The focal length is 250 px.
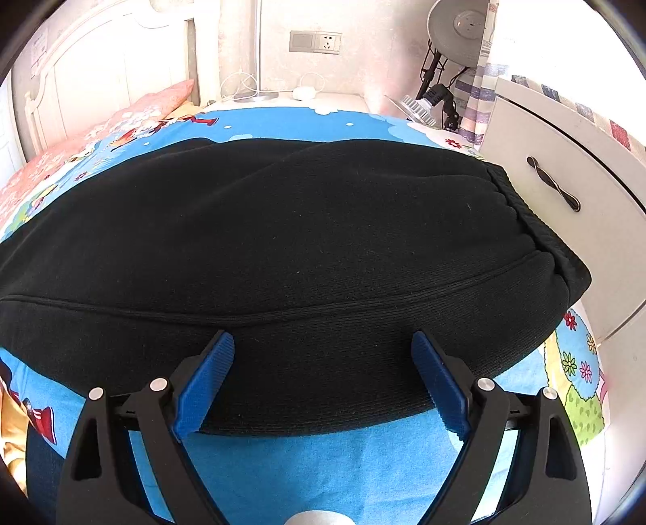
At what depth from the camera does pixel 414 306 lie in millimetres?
119

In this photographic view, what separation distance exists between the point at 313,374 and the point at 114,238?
6.85 inches

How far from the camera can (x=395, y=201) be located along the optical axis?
0.156 m

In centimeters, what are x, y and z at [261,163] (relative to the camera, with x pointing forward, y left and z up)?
(18.1, 4.9, 8.3)

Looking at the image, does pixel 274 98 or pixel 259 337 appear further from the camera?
pixel 274 98

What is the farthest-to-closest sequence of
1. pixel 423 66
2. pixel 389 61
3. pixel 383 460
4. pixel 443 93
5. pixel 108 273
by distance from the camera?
pixel 389 61, pixel 423 66, pixel 443 93, pixel 108 273, pixel 383 460

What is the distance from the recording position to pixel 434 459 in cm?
9.7

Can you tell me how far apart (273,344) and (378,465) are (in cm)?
8.4

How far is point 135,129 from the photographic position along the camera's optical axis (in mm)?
454

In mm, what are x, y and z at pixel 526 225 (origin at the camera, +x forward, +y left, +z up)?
(155, -169, 36)

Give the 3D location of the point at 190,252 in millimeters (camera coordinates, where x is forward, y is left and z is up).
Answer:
(135, 79, 10)

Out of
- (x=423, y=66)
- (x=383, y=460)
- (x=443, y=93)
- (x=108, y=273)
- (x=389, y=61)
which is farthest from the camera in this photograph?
(x=389, y=61)

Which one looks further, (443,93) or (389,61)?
(389,61)

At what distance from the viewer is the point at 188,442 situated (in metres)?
0.096

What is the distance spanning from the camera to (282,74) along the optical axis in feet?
2.216

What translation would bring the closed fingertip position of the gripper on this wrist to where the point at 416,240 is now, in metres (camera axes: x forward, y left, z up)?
(0.013, -0.055, 0.054)

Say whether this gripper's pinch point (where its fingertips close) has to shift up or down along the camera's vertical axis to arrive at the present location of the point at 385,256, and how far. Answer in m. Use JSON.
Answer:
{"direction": "up", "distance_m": 0.044}

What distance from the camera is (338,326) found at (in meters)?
0.114

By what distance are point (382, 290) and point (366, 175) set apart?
0.089 metres

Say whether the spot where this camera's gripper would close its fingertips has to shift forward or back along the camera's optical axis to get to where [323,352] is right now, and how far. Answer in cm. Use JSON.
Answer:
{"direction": "back", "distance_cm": 2.2}

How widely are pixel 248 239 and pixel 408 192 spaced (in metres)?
0.110

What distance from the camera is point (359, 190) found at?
159mm

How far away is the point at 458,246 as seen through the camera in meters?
0.141

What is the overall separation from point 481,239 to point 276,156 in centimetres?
16.8

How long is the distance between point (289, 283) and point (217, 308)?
0.126ft

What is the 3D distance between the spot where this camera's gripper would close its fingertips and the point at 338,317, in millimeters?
20
